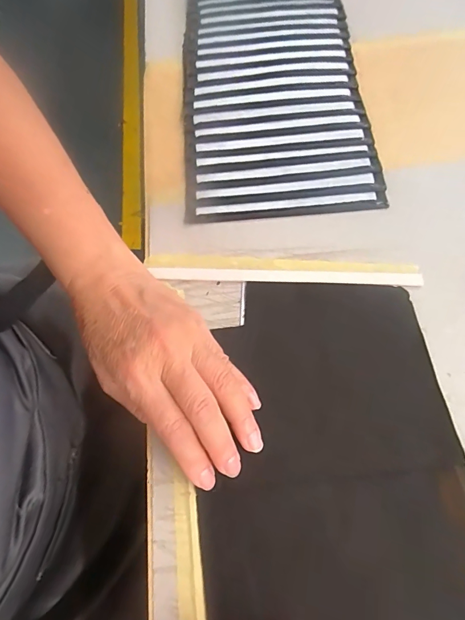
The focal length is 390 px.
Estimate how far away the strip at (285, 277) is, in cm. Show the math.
Edge pixels: (153, 274), (422, 279)
Actual size ≈ 21.2 cm
Size in pixels = √((422 − 153)² + (279 − 274)²) = 269 px
Depth = focal length × actual size ÷ size in pixels = 390 × 21.2 ÷ 269 = 30.7 cm
